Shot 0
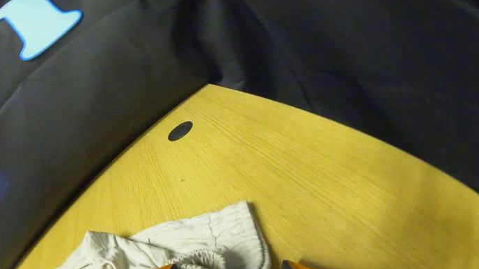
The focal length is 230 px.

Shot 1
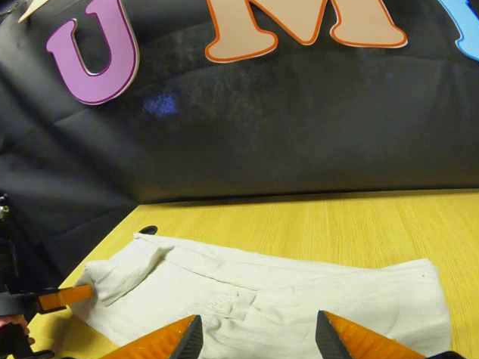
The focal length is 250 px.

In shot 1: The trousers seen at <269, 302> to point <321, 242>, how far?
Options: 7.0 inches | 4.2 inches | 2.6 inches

7.0 inches

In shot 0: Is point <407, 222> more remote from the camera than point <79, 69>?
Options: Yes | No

No

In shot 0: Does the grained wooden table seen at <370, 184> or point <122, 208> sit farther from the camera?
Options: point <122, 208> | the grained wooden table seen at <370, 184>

point <122, 208>

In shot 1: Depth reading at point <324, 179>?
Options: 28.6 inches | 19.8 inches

19.8 inches

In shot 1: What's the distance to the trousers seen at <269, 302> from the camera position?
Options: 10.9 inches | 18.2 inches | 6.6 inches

10.9 inches

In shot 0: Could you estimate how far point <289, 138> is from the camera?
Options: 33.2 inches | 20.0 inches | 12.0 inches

12.0 inches

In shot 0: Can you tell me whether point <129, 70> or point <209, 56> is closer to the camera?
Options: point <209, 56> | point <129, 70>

point <129, 70>

